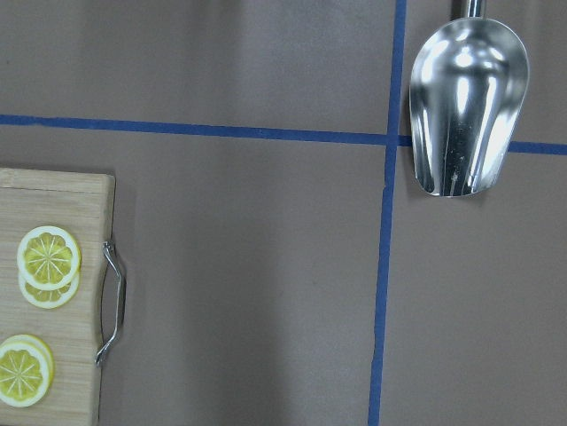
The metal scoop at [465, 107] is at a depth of 35.5 cm.
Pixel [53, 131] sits 40.2 cm from the camera.
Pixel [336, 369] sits 38.3 cm from the camera.
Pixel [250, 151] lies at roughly 39.2 cm from the camera.
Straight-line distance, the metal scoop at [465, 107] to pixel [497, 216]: 10.5 cm.
